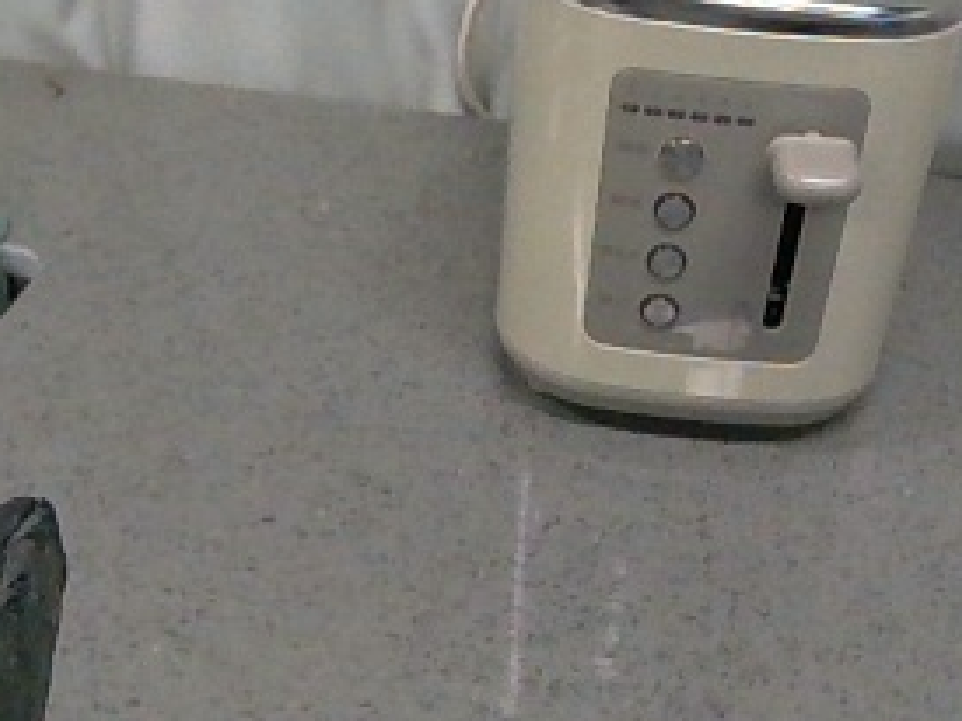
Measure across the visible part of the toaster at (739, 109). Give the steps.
Actual size ~ 14.2 cm
Endpoints: (515, 91), (936, 126)
Size in the image = sqrt((936 - 515)**2 + (126 - 91)**2) = 422 px
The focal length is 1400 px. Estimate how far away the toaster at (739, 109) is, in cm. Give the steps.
Depth = focal length * actual size / size in the image = 1400 * 14.2 / 422 = 47.1 cm
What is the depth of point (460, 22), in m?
0.740
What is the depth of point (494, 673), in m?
0.439
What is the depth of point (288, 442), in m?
0.527
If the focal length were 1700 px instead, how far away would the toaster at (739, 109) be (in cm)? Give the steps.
Depth = focal length * actual size / size in the image = 1700 * 14.2 / 422 = 57.2 cm
